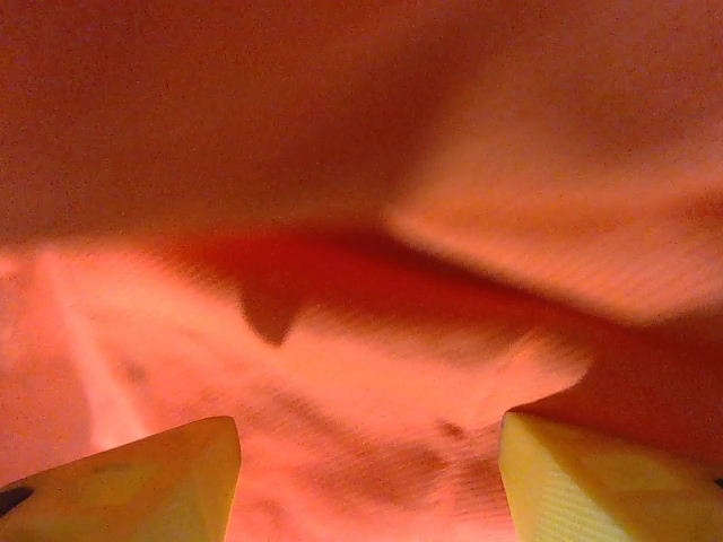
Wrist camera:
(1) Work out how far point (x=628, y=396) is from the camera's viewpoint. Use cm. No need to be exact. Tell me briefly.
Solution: The z-distance from the camera to point (x=628, y=396) is 8cm.
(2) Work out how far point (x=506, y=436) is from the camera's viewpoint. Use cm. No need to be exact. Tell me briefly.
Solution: The z-distance from the camera to point (x=506, y=436) is 9cm.
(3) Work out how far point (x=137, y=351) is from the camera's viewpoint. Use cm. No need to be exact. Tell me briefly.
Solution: The z-distance from the camera to point (x=137, y=351) is 12cm.
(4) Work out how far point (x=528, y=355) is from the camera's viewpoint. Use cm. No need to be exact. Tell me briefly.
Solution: The z-distance from the camera to point (x=528, y=355) is 8cm.
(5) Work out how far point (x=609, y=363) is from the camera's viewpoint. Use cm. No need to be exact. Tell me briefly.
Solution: The z-distance from the camera to point (x=609, y=363) is 8cm.
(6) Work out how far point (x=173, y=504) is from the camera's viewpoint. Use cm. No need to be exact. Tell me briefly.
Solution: The z-distance from the camera to point (x=173, y=504) is 6cm.
